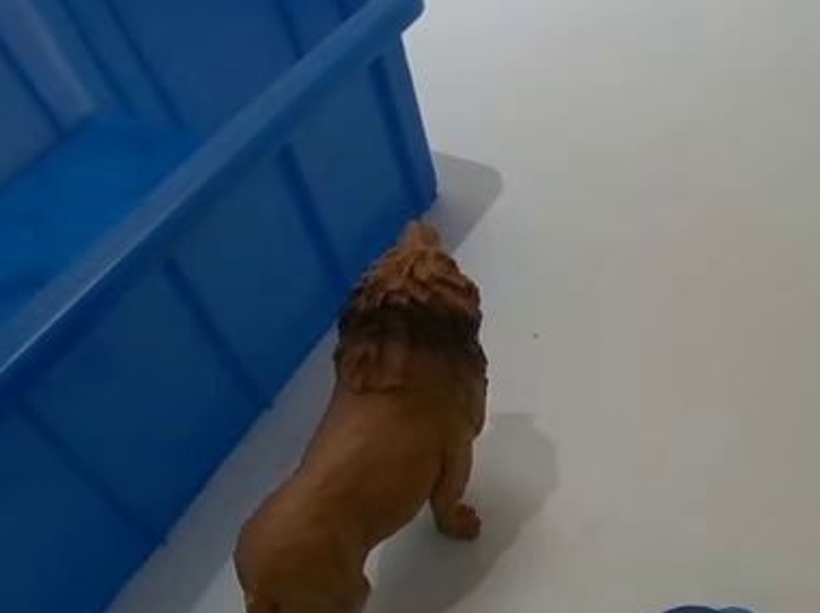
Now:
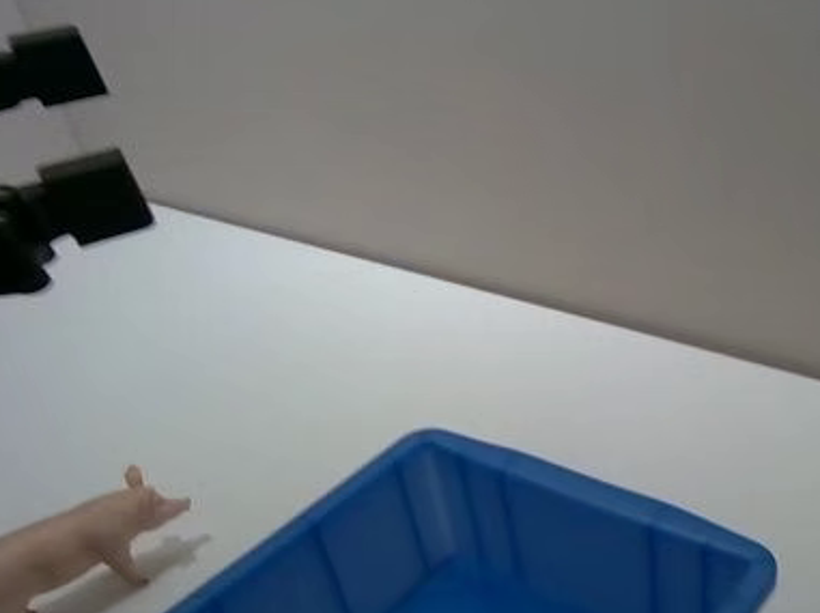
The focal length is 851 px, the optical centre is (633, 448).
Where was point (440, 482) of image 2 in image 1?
[31, 2]
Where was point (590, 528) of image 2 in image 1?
[211, 4]
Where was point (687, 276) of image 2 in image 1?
out of view
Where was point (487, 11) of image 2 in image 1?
out of view
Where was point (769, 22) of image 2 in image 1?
out of view
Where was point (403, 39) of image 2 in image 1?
out of view
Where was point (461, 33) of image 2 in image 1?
out of view
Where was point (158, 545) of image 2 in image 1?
out of view
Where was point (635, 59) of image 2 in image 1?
out of view
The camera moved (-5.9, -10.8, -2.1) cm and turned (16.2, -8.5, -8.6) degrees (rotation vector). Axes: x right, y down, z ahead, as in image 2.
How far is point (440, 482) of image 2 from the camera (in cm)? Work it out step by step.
Match in image 1: (31, 2)
Lens distortion: small
Without the rotation = (31, 2) rotated by (-16.2, 8.5, 8.6) degrees = (295, 237)
Parallax in y = 237 - 482 = -245 px
Pixels from centre = 237 - 448 = -211 px
Depth = (focal length * move down - pixels from centre * move ahead) / parallax = (851 * (-10.8) - (-211) * (-2.1)) / (-245) = (-9190.8 - 443.1) / (-245) = -9633.9 / (-245) = 39.3 cm
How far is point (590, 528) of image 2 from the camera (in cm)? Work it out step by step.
Match in image 1: (211, 4)
Lens distortion: small
Without the rotation = (211, 4) rotated by (-16.2, 8.5, 8.6) degrees = (434, 252)
Parallax in y = 252 - 528 = -276 px
Pixels from centre = 252 - 448 = -196 px
Depth = (focal length * move down - pixels from centre * move ahead) / parallax = (851 * (-10.8) - (-196) * (-2.1)) / (-276) = (-9190.8 - 411.6) / (-276) = -9602.4 / (-276) = 34.8 cm
